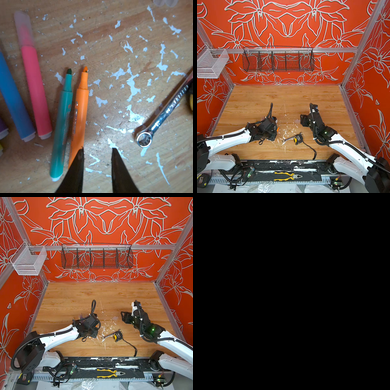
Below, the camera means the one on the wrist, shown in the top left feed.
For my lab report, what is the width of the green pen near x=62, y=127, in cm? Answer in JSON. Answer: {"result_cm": 1.5}
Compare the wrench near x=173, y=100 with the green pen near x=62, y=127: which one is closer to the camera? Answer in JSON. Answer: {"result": "green pen"}
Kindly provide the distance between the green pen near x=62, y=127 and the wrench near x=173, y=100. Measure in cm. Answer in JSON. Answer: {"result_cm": 15.2}
